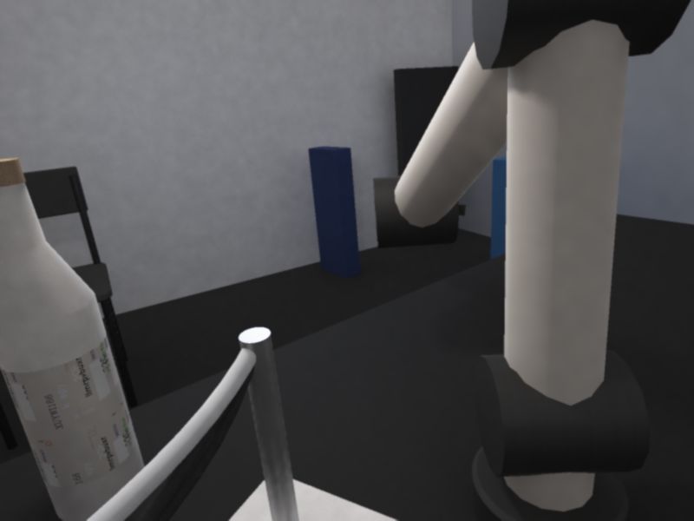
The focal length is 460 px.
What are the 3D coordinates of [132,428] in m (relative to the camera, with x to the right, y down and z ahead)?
(-0.197, 0.154, 0.422)

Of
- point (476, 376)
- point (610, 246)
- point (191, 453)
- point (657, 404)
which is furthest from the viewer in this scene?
point (657, 404)

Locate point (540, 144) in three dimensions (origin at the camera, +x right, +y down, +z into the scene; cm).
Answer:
(11.2, -6.7, 26.5)

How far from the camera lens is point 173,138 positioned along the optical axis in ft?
8.007

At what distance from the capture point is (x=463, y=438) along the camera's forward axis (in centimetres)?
45.1

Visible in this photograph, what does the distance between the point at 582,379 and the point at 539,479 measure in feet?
0.278

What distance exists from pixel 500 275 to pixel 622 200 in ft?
6.461

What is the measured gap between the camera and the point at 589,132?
0.832 ft

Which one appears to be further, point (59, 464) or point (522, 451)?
point (59, 464)

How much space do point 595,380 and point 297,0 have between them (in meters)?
2.782

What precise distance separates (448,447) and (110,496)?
1.000 ft

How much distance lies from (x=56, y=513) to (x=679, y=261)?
970mm

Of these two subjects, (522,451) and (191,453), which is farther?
(522,451)

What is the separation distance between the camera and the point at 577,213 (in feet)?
0.872

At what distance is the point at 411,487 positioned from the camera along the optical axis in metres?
0.400

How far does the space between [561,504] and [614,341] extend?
337mm

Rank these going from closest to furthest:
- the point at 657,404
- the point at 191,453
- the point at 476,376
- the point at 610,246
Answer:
the point at 191,453, the point at 610,246, the point at 476,376, the point at 657,404

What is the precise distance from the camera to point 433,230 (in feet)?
1.707

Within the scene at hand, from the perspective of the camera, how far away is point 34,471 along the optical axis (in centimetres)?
45.6

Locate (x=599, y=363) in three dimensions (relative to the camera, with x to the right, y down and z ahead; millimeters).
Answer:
(164, 67, 298)

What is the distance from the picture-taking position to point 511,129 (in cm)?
28.4

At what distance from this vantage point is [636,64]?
218.0 cm

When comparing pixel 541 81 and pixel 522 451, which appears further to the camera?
pixel 522 451
